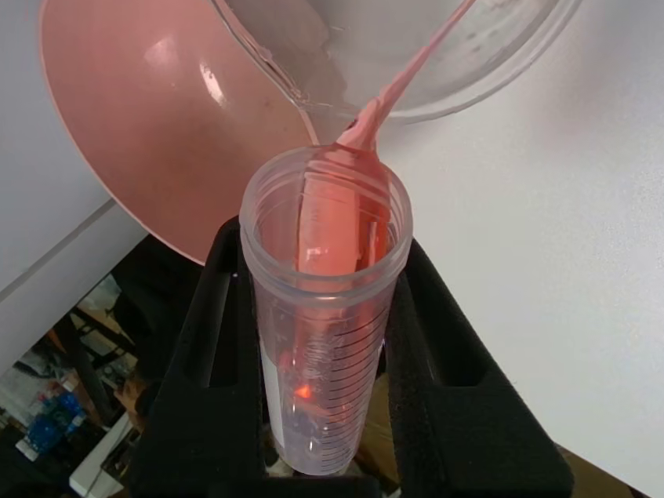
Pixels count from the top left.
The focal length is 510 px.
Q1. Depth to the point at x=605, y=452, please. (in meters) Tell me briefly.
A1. 0.338 metres or so.

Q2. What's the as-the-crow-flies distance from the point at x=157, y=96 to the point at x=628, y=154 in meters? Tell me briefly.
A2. roughly 0.214 metres

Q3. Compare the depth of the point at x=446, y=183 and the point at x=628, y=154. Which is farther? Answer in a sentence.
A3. The point at x=446, y=183 is more distant.

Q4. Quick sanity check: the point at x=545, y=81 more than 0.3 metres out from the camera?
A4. no

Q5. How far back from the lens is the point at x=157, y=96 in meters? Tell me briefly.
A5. Roughly 0.256 metres from the viewpoint.

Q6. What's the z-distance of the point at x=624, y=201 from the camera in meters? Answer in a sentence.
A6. I'd say 0.220 metres.

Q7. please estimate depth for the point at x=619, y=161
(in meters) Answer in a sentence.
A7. That's 0.210 metres.

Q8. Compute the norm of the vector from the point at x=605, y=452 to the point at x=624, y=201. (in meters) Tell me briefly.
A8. Straight line: 0.196 metres.

